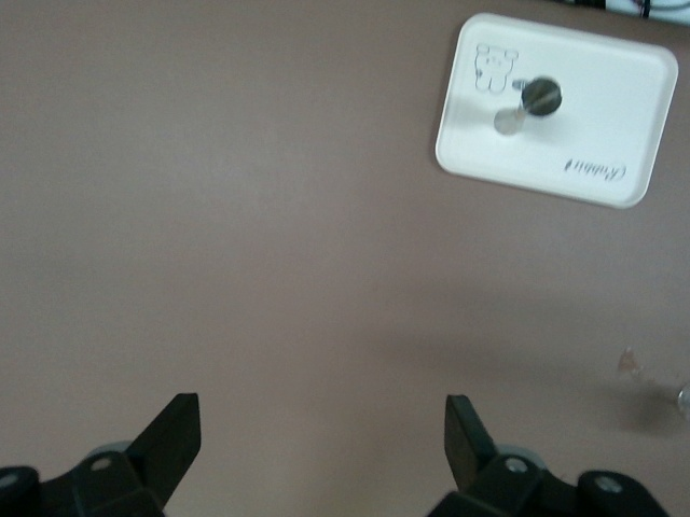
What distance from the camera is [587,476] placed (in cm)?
10.0

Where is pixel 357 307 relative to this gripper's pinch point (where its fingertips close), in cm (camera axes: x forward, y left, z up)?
(46.2, -2.4, -0.4)

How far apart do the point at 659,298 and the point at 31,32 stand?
0.99m

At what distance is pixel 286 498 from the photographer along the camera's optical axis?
656 mm

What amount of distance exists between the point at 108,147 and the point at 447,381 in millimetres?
616

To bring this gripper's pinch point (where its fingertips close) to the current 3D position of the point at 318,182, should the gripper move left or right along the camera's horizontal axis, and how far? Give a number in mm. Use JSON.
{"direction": "left", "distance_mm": 33}

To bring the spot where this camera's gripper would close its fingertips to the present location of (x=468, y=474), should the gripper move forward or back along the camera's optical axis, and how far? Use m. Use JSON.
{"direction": "back", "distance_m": 0.044}

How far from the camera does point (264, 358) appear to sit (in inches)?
25.04

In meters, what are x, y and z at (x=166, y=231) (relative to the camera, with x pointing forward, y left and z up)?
(0.622, 0.271, 0.048)

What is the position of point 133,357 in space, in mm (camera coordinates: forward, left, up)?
(640, 332, -145)

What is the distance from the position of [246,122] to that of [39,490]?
22.51 inches

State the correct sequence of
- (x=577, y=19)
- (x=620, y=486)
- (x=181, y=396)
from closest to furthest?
(x=620, y=486) → (x=181, y=396) → (x=577, y=19)

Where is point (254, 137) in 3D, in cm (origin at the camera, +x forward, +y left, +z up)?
(60.7, 13.6, 18.3)

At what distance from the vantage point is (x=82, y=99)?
607 millimetres

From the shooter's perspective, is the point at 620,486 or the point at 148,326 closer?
the point at 620,486

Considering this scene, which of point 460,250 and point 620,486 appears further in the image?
point 460,250

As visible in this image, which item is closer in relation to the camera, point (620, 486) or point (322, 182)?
point (620, 486)

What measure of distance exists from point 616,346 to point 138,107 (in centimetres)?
79.2

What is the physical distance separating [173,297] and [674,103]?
780mm

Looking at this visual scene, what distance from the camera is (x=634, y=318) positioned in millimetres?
617

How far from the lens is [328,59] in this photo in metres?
0.59

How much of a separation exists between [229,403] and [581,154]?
642 mm

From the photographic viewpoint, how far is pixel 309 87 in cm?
59.9

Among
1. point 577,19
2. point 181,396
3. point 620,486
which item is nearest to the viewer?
point 620,486

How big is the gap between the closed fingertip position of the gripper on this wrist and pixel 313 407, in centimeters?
50.6

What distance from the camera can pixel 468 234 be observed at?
0.61 m

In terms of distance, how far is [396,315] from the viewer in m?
0.63
